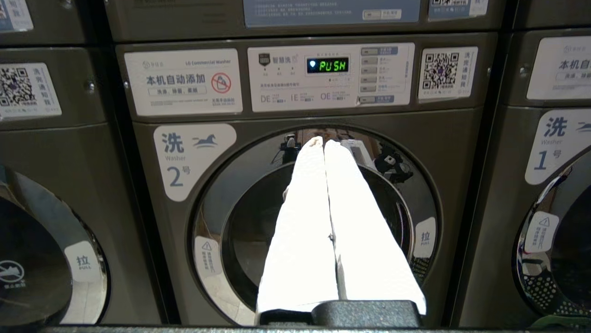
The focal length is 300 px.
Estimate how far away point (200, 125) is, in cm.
53.5
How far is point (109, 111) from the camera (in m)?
0.563
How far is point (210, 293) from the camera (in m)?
0.677
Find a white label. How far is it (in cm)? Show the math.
Position in the image: (183, 81)
Edge pixels: (130, 84), (239, 80)
Span in the image = √((239 - 130)² + (84 - 80)²) = 109 px
Actual span ≈ 18.5 cm
Distance = focal length × actual span / span in the image = 300 × 18.5 / 109 = 50.9 cm
